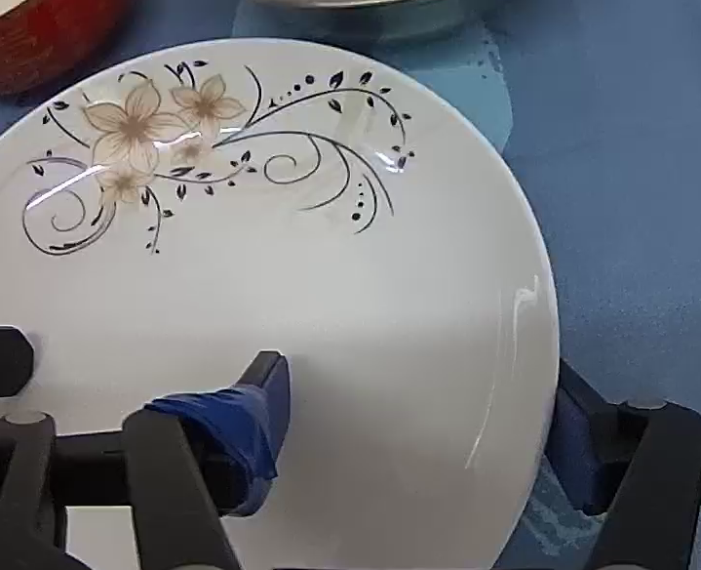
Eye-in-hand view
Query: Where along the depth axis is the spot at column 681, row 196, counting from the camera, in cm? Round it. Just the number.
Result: 19
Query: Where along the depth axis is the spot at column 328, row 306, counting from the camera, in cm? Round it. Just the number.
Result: 17
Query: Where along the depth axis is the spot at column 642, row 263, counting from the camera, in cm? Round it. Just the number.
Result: 18
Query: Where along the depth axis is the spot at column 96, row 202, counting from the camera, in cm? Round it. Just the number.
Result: 19
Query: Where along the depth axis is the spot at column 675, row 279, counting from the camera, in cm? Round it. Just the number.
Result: 18
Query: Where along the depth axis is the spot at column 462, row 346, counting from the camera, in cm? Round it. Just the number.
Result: 15
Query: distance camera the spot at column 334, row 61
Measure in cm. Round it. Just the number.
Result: 17
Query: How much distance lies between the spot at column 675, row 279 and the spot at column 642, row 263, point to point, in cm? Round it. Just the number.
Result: 1
